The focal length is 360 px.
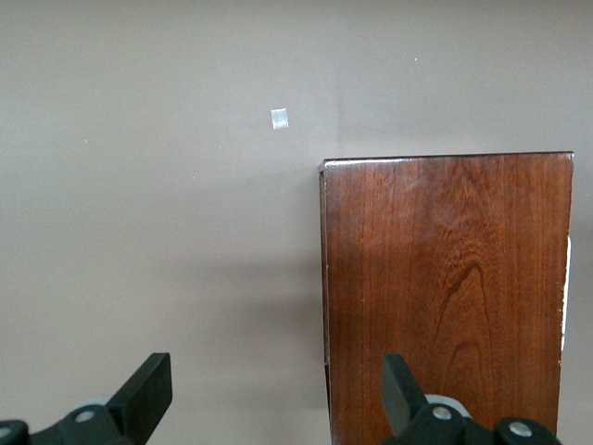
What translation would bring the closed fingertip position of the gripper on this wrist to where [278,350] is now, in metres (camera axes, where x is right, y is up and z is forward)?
(-0.026, -0.151, 0.452)

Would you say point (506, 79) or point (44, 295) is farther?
point (44, 295)

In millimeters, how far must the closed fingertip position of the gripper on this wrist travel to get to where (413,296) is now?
258

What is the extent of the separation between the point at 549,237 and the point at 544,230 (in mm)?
10

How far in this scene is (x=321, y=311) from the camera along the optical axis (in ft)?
1.986

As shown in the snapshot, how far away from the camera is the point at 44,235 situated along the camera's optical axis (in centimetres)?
59.6

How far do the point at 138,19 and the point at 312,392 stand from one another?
67.3cm

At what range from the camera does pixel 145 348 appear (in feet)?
2.028

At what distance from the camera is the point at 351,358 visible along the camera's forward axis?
395mm

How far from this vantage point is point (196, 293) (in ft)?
1.984

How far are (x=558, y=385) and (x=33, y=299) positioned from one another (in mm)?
775

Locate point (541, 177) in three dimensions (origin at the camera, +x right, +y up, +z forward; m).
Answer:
(0.251, 0.051, 0.368)

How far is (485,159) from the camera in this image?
1.201 ft

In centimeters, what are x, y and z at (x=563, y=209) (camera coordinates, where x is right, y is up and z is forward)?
(27.7, 1.7, 37.2)

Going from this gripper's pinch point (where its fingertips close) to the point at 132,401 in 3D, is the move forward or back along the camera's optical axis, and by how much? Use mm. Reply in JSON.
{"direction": "back", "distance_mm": 47}

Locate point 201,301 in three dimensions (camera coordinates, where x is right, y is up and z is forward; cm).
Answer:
(-16.5, -12.7, 60.6)

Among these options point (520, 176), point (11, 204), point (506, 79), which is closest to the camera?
point (520, 176)

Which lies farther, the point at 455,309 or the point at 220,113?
the point at 220,113

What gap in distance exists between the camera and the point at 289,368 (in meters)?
0.620

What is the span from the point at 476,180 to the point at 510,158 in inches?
1.57

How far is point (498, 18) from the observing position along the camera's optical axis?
540 millimetres

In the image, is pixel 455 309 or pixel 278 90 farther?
pixel 278 90

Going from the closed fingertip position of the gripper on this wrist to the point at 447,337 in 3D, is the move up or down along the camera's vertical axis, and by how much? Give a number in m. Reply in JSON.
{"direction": "down", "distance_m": 0.060}

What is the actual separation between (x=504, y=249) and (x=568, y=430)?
496mm

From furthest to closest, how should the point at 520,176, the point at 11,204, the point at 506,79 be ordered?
the point at 11,204 → the point at 506,79 → the point at 520,176

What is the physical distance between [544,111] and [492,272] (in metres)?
0.339

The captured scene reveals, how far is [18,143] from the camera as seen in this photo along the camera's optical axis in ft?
1.892
